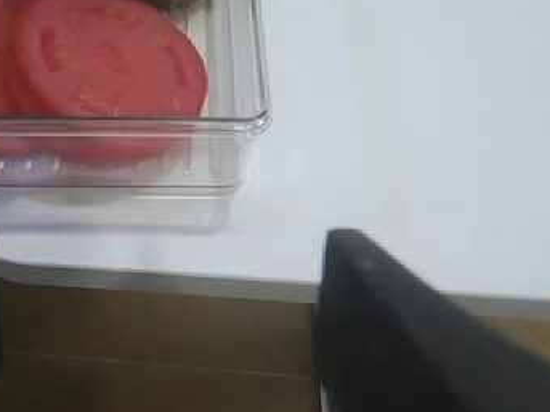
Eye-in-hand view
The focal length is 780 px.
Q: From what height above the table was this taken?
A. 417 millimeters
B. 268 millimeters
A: B
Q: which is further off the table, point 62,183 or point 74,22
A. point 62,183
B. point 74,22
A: B
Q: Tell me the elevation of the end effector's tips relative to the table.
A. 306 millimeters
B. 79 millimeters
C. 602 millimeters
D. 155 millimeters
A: D
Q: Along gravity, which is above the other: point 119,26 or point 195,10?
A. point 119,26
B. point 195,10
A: A
